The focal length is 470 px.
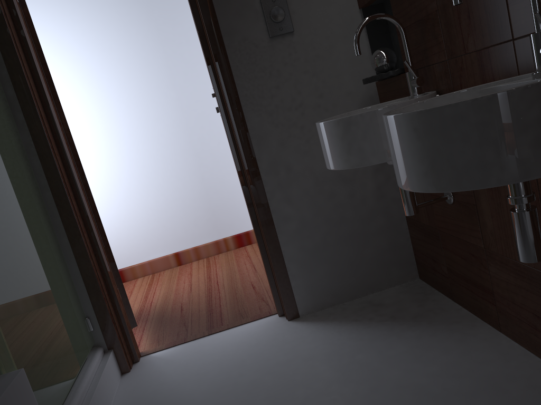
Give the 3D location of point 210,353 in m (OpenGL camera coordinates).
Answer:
(-0.27, -0.67, -2.08)

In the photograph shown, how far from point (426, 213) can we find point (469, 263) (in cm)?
31

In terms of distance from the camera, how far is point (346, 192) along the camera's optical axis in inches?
84.2

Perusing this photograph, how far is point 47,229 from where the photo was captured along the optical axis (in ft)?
6.26

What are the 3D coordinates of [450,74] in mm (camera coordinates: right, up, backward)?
(568, 405, -1480)

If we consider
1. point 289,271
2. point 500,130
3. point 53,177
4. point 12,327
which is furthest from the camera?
point 289,271

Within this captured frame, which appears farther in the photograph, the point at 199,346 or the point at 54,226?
the point at 199,346

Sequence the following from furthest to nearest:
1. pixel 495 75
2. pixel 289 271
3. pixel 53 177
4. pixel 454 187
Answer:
1. pixel 289 271
2. pixel 53 177
3. pixel 495 75
4. pixel 454 187

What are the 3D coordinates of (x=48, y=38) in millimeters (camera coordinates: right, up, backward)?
(-1574, 1162, -3318)

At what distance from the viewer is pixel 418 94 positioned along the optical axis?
5.30 ft

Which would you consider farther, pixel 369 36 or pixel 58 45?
pixel 58 45

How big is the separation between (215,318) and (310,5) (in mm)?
1582

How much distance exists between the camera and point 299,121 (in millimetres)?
2063

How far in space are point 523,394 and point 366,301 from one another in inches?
35.2

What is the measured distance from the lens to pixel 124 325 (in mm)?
2157

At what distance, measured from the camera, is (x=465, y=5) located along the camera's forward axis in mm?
1303

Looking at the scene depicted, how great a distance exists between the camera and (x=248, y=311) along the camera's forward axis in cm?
241

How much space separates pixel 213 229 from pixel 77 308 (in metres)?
1.75

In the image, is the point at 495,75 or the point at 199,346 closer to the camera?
the point at 495,75

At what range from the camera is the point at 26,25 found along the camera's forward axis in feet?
6.49

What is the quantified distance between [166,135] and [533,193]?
2.88 metres

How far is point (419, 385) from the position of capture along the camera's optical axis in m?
1.48

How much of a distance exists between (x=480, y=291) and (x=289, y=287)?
822 mm
